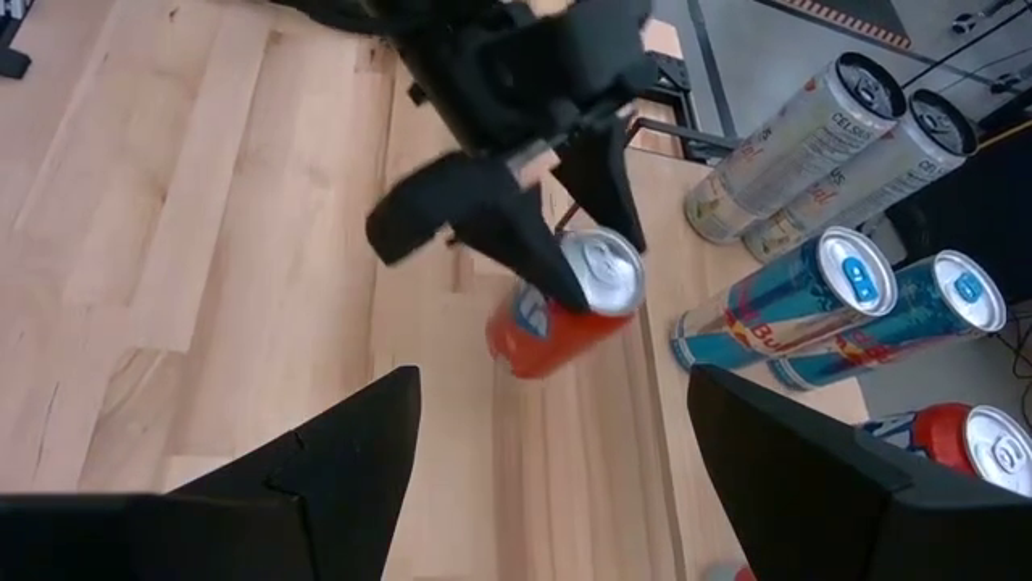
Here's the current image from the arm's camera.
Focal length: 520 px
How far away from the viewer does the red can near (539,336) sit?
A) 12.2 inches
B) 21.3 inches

A

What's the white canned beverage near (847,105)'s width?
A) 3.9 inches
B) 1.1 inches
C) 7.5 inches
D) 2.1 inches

D

